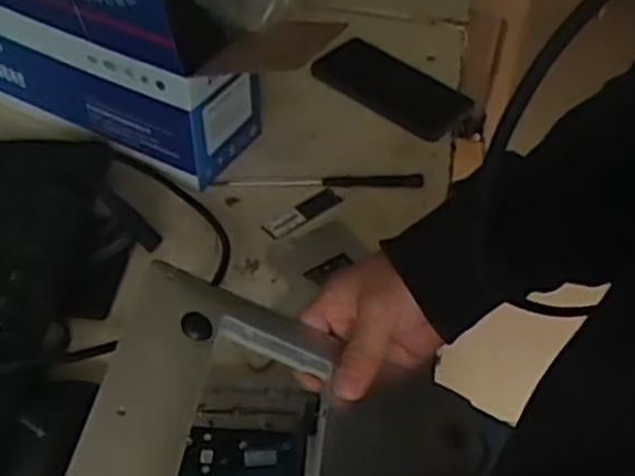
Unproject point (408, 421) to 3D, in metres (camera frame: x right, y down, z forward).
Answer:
(0.057, 0.115, 0.473)

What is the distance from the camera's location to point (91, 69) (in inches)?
23.56

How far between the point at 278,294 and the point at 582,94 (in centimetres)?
190.4

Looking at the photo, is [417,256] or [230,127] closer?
[417,256]

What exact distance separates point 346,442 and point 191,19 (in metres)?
0.32

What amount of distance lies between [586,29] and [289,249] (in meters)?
1.71

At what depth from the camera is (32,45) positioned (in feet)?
1.98

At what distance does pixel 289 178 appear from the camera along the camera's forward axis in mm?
669

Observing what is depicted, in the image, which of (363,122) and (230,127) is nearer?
(230,127)

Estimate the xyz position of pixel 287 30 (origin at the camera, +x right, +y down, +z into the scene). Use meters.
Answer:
(-0.022, -0.157, 0.590)

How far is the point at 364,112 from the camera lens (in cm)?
73.4

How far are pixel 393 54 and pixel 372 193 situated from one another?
0.620ft

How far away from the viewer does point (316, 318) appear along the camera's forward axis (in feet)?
1.52

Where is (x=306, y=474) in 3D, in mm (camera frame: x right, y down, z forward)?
(-7, 147, 471)

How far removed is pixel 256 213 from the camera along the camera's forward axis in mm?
641

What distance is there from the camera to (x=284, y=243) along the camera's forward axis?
62.9cm

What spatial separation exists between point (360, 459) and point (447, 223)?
15.5 cm

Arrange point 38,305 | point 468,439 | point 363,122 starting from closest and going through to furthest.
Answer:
point 468,439, point 38,305, point 363,122

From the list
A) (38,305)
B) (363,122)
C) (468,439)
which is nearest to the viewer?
(468,439)

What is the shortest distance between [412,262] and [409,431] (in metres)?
0.11

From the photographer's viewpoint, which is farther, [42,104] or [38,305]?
[42,104]

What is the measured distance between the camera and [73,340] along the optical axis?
551 mm

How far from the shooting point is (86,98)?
630 mm
